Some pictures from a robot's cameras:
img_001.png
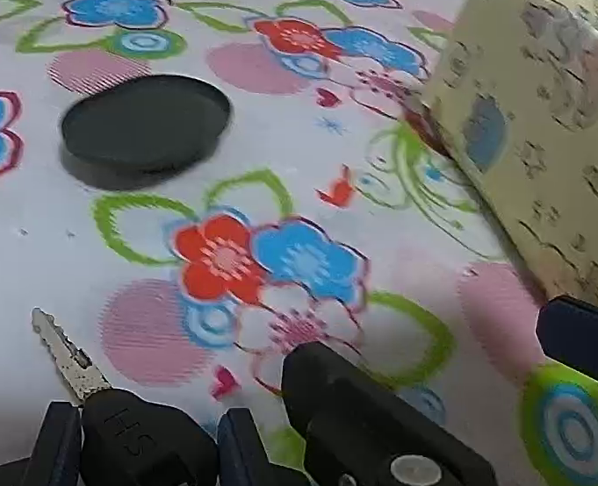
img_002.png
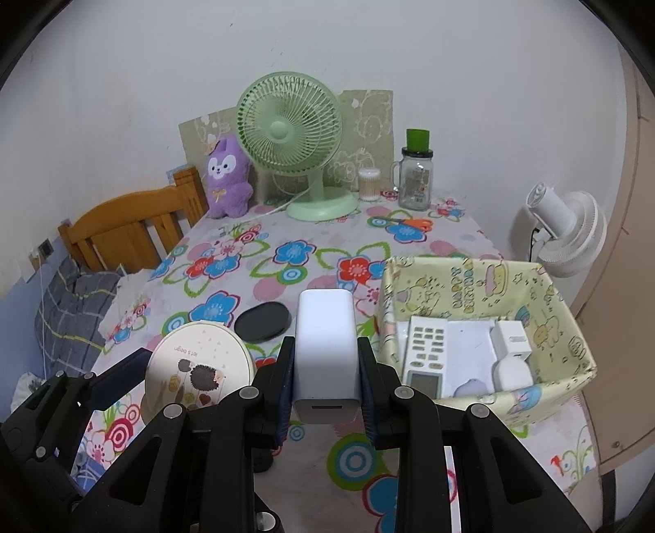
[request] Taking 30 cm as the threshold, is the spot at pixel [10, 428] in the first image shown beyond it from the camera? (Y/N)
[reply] N
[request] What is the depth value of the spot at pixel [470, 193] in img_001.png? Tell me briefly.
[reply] It's 25.1 cm away.
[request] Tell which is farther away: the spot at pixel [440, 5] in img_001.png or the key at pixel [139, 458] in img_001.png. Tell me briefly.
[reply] The spot at pixel [440, 5] in img_001.png is more distant.
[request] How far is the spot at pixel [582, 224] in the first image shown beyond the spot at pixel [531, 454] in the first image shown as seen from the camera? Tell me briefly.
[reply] It's 2.5 cm farther away.
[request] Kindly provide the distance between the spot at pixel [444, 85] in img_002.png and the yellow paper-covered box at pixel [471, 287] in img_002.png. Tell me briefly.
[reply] 56.3 cm
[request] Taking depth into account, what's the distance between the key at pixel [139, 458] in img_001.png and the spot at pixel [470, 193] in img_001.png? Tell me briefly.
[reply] 19.8 cm
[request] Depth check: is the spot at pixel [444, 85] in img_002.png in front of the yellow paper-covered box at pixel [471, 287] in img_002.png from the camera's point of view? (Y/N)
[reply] N
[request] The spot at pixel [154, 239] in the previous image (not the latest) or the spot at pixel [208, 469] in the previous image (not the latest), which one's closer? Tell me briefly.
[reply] Going with the spot at pixel [208, 469] in the previous image (not the latest).
